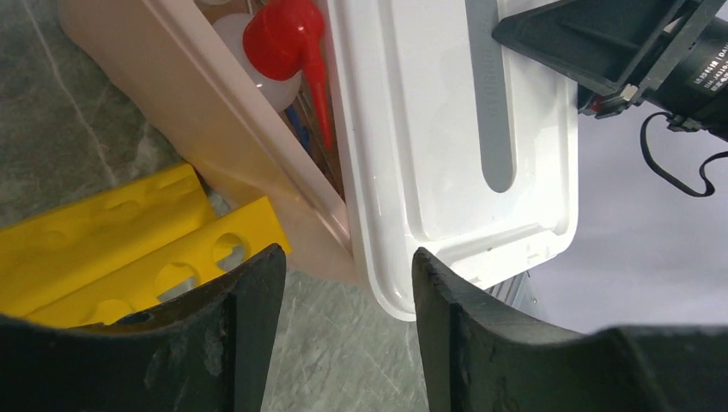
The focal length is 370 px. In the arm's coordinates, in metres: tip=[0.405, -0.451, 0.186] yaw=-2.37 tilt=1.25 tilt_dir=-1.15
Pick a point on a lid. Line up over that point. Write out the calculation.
Lid: pixel (458, 139)
Spot straight below the gripper: (184, 266)
Error right in the image: about 0.082 m
Error up in the image: about 0.071 m
Image right, in the arm's axes = (cos(yaw), sin(yaw)) = (cos(-2.37), sin(-2.37)) = (-0.717, -0.697)
Image up, in the arm's axes = (-sin(yaw), cos(yaw)) = (0.697, -0.717)
Move = error right * image right + error up * image up = 0.082 * (-0.717, -0.697) + 0.071 * (0.697, -0.717) = (-0.009, -0.108) m
Goal = tip + move = (0.405, -0.451) + (-0.009, -0.108) = (0.396, -0.559) m
Distance to move = sqrt((-0.009)^2 + (-0.108)^2) = 0.108 m
Lined up already (within 0.02 m)? 0.108 >= 0.02, so no
